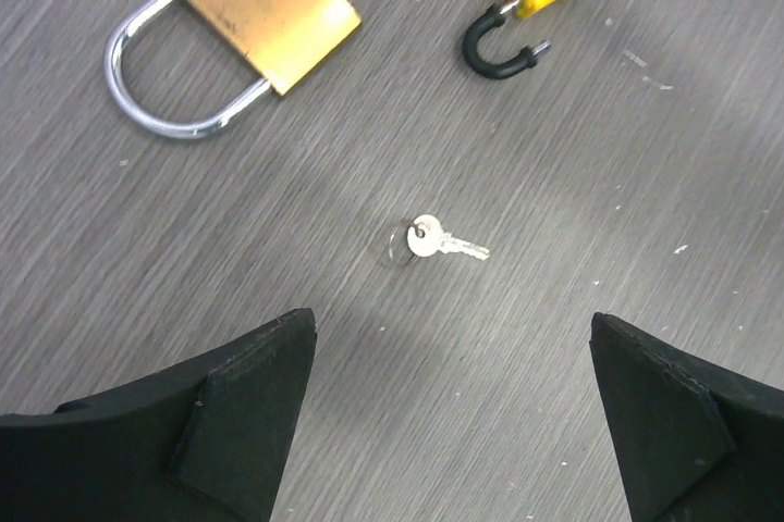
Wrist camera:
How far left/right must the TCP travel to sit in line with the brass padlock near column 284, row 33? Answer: 71 mm left
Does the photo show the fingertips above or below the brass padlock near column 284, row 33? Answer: Below
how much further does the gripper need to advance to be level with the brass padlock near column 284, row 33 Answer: About 121 mm
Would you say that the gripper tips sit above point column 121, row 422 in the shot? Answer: Yes
